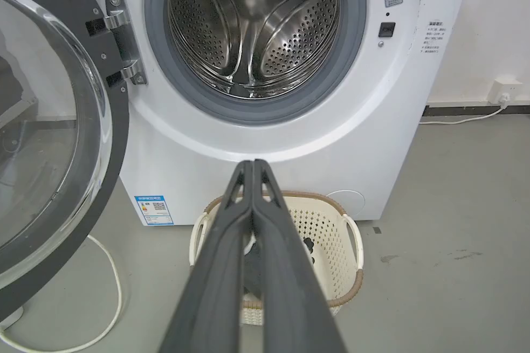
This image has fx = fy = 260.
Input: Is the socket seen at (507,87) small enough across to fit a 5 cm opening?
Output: no
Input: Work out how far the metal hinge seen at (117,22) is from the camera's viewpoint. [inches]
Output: 15.0 in
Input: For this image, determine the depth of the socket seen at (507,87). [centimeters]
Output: 97.2 cm
